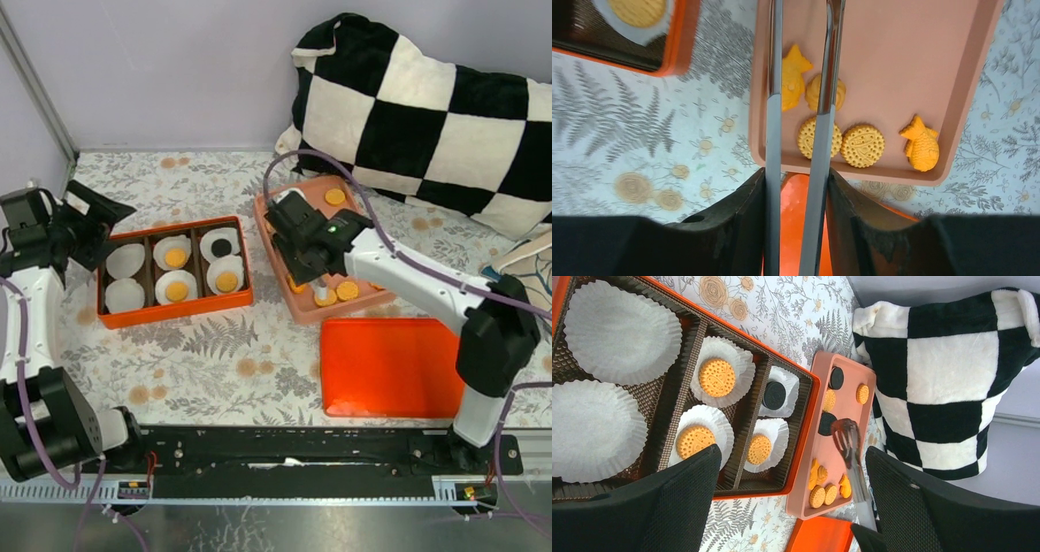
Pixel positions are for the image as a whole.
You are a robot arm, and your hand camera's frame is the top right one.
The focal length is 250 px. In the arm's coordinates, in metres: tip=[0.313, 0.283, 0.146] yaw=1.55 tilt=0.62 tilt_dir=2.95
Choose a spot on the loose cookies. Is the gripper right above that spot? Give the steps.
Loose cookies: at (863, 145)
Where the gripper would land: (796, 171)
Error right in the picture ~ 0.084 m
Error up in the picture ~ -0.019 m, ignoring height (the point only appears above the landing spot because of the viewpoint)
Picture right, in the arm's axes = (cos(yaw), sin(yaw)) = (cos(1.55), sin(1.55)) = (0.021, 1.000)
Picture up, in the arm's axes = (-sin(yaw), cos(yaw)) = (-1.000, 0.021)
Move = error right * picture right + error up * picture up = 0.084 * (0.021, 1.000) + (-0.019) * (-1.000, 0.021) = (0.021, 0.084) m
Goal = tip + move = (0.313, 0.283) + (0.021, 0.084) = (0.334, 0.367) m
Length of the move = sqrt(0.021**2 + 0.084**2) = 0.087 m
Lined up (within 0.02 m)? 0.087 >= 0.02, so no
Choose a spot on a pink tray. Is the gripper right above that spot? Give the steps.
Pink tray: at (909, 69)
Where the gripper would land: (796, 171)
Error right in the picture ~ 0.135 m
Error up in the picture ~ 0.061 m
Picture right, in the arm's axes = (cos(yaw), sin(yaw)) = (cos(1.55), sin(1.55)) = (0.021, 1.000)
Picture up, in the arm's axes = (-sin(yaw), cos(yaw)) = (-1.000, 0.021)
Move = error right * picture right + error up * picture up = 0.135 * (0.021, 1.000) + 0.061 * (-1.000, 0.021) = (-0.058, 0.136) m
Goal = tip + move = (0.313, 0.283) + (-0.058, 0.136) = (0.255, 0.419) m
Length of the move = sqrt((-0.058)**2 + 0.136**2) = 0.148 m
Lined up (within 0.02 m)? 0.148 >= 0.02, so no
